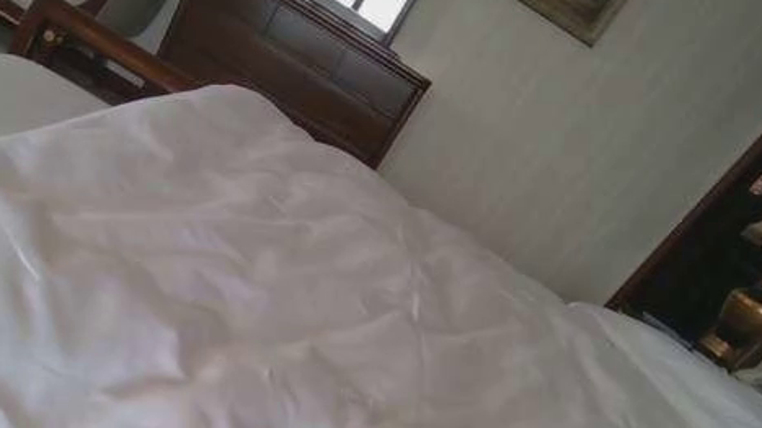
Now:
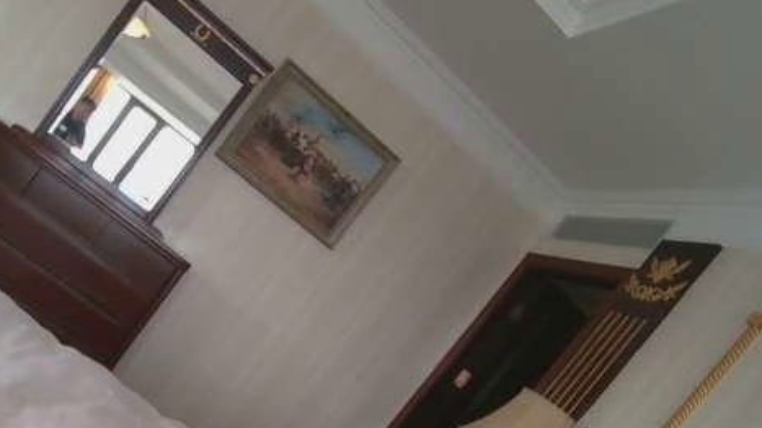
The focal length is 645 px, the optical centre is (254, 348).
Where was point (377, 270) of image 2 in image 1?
[652, 63]
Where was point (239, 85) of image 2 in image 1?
out of view
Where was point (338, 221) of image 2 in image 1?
[602, 10]
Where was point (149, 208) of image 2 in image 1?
[386, 29]
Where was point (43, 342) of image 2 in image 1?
[305, 136]
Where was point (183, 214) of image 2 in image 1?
[422, 30]
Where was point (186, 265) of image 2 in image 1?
[427, 83]
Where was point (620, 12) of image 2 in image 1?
out of view
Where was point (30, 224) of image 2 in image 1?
[273, 62]
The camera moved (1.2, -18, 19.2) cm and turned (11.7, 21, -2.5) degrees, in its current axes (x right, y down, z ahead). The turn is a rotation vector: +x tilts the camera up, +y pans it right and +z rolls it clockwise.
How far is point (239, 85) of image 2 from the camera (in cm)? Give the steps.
In image 1: out of view, so can't triangulate
Depth ≈ 321.9 cm
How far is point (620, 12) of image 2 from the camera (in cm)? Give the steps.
In image 1: out of view, so can't triangulate
Depth ≈ 223.9 cm
